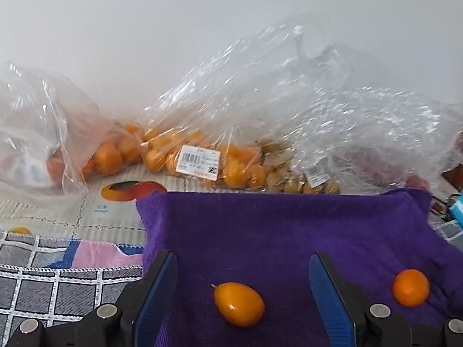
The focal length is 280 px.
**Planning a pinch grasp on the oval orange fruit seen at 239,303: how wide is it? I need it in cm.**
about 4.0cm

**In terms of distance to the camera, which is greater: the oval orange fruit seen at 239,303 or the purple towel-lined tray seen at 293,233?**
the purple towel-lined tray

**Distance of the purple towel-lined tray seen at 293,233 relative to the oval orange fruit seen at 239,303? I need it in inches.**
about 5.0in

